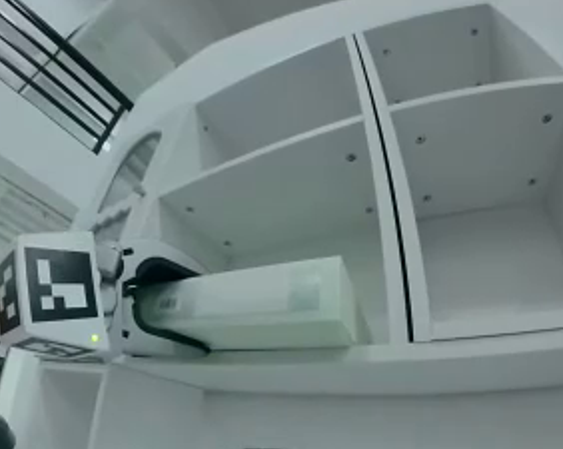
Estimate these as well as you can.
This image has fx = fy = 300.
<question>What depth does the camera see pixel <144, 136> at? [centimeters]</question>
<answer>76.6</answer>
<question>please estimate depth for pixel <224, 22>
[centimeters]</question>
<answer>388.3</answer>
<question>I'm trying to tell which is farther from the camera, pixel <354, 440> or pixel <210, 80>.</question>
<answer>pixel <210, 80></answer>
<question>For this image, determine the depth of pixel <200, 252>. [centimeters]</question>
<answer>63.3</answer>
<question>Tell me the distance between the camera and pixel <480, 64>. [centimeters]</question>
<answer>58.7</answer>
